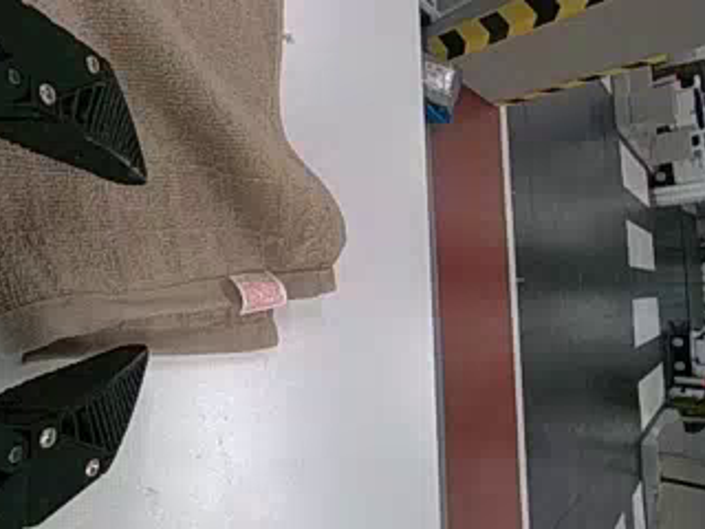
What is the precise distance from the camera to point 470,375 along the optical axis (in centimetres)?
235.6

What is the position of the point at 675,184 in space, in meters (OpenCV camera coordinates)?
(4.992, -1.250, 7.720)

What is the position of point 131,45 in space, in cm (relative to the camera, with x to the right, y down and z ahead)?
(-11.1, -11.0, 23.1)

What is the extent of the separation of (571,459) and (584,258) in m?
1.652

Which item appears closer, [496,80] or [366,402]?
[366,402]

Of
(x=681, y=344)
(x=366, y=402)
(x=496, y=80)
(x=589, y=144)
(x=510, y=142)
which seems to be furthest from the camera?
(x=681, y=344)

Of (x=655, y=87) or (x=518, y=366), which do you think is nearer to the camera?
(x=518, y=366)

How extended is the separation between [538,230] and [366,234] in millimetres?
3239

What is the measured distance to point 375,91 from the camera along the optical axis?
387mm

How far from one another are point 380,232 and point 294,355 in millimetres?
128

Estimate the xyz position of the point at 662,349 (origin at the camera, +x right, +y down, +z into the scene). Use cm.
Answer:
(443.1, 122.0, 714.4)

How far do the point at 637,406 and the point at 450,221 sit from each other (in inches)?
177.36

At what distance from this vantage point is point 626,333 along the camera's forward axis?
5.284 metres

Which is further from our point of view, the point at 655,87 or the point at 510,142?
the point at 655,87

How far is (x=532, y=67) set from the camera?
228.3cm

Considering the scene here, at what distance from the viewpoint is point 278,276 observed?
0.292 meters

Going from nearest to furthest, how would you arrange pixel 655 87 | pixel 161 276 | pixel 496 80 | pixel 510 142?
pixel 161 276 → pixel 496 80 → pixel 510 142 → pixel 655 87

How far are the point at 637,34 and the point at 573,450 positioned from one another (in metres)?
2.802

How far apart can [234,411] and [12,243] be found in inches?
5.55

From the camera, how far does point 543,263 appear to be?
3352 millimetres

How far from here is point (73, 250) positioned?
8.18 inches

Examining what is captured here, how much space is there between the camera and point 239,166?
262 mm

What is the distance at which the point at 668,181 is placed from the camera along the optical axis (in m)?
7.770
